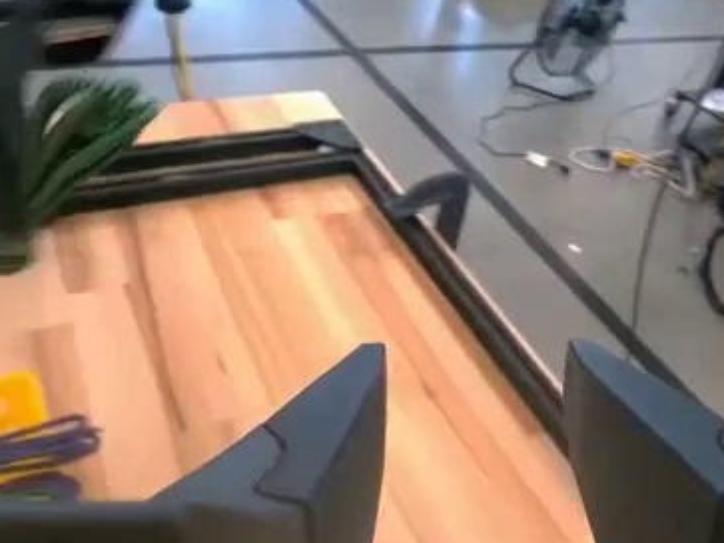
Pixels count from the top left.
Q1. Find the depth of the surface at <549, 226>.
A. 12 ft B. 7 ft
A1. B. 7 ft

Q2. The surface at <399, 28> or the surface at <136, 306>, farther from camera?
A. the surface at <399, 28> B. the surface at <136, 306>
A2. A. the surface at <399, 28>

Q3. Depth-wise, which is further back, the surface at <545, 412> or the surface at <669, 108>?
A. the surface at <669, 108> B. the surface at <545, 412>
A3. A. the surface at <669, 108>

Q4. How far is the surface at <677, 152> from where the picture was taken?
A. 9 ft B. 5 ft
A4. A. 9 ft

